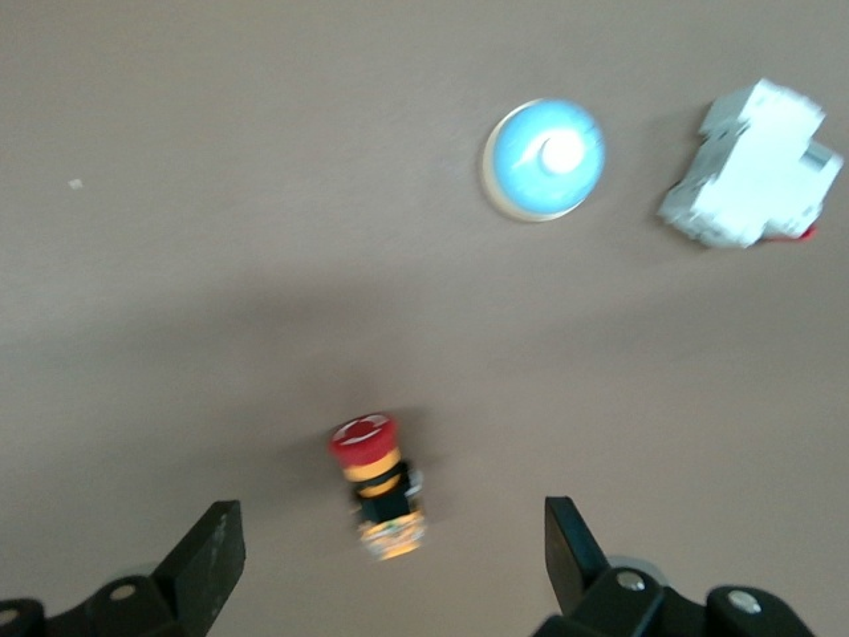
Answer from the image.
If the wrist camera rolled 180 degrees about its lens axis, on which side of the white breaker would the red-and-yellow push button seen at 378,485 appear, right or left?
Right
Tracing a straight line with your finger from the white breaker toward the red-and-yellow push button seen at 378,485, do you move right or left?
Left
